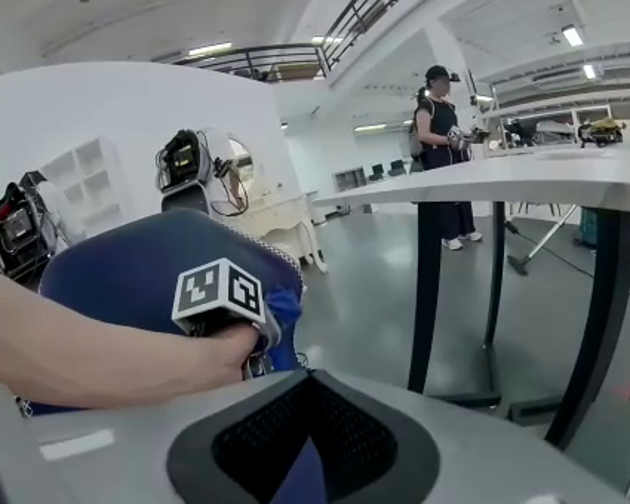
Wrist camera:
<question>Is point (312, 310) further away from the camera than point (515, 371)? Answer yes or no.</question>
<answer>Yes</answer>
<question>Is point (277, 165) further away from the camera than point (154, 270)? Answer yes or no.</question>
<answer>Yes</answer>
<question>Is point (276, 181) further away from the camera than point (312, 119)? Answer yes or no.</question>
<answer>No</answer>
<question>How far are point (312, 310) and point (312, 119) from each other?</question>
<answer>4.63 m</answer>
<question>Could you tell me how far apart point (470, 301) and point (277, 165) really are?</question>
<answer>2.07 m</answer>
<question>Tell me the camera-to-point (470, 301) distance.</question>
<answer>1.08 m</answer>
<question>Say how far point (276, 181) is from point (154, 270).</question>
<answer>2.10 m</answer>
